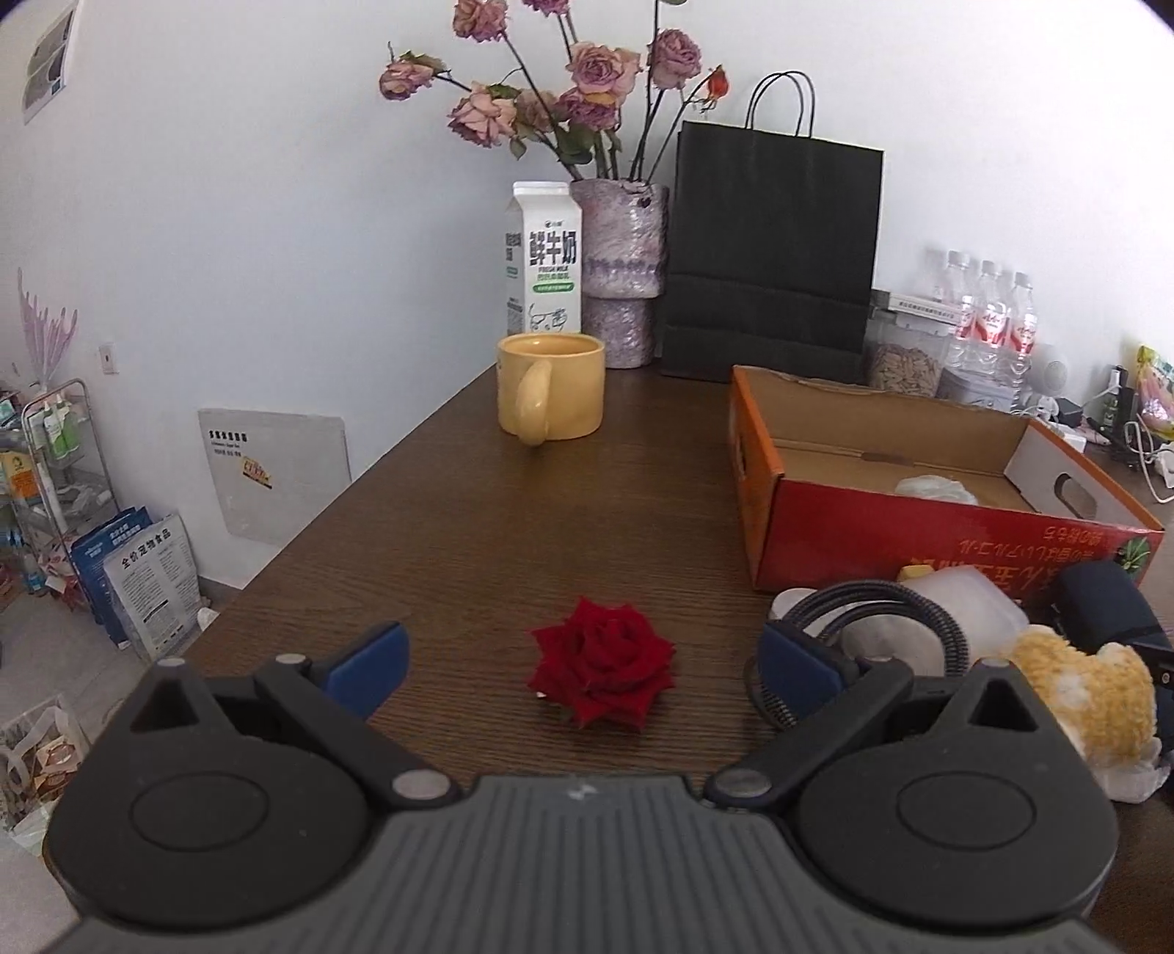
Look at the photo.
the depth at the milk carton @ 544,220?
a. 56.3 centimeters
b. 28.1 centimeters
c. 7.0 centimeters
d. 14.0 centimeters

a

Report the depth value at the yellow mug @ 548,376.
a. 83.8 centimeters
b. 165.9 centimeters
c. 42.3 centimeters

c

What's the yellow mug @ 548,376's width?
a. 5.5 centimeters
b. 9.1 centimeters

b

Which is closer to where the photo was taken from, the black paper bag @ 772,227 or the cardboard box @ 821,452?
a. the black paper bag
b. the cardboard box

b

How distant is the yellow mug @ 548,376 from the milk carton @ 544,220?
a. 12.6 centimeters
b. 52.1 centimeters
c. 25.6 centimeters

c

